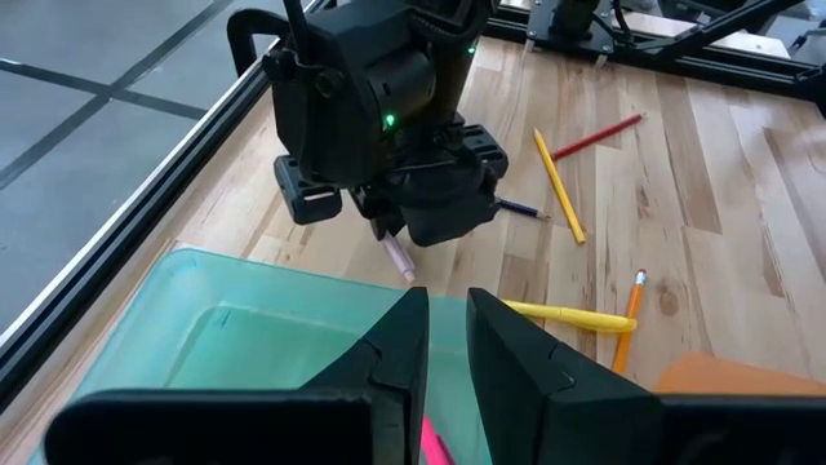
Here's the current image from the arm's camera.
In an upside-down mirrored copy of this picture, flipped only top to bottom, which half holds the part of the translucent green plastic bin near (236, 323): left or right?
left
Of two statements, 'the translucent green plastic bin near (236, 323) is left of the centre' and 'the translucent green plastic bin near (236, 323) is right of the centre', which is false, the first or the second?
the second
